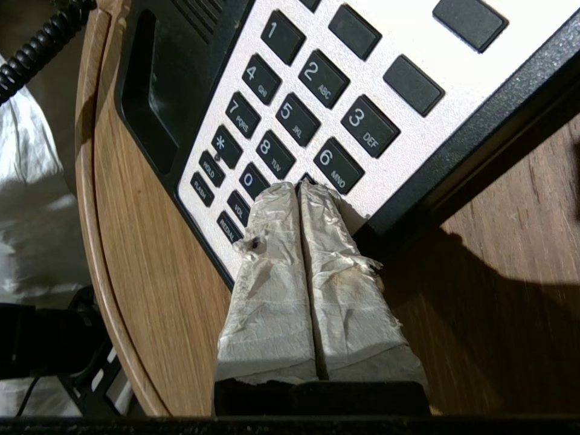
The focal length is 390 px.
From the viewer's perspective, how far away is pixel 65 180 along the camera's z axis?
19.36 inches

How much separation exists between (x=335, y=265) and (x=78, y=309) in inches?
22.68

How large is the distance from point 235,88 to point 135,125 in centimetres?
9.2

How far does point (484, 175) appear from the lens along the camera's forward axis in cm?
12.9

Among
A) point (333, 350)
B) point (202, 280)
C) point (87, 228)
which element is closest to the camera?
point (333, 350)

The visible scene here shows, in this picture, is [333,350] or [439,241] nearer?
[333,350]

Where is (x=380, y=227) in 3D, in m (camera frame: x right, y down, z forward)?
(0.025, 0.003, 0.110)

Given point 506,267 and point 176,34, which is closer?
point 506,267

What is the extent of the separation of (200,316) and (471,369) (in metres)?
0.16

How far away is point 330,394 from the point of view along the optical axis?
0.214 ft

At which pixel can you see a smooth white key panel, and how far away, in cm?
(421, 35), 9.4 cm

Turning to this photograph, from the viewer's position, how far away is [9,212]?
1.538 ft

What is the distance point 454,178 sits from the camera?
3.88 inches

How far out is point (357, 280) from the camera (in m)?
0.09

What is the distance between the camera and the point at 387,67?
101mm

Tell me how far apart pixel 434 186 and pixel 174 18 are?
125mm

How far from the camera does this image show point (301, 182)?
0.410 feet

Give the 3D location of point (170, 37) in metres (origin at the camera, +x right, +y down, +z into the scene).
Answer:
(-0.055, -0.082, 0.174)
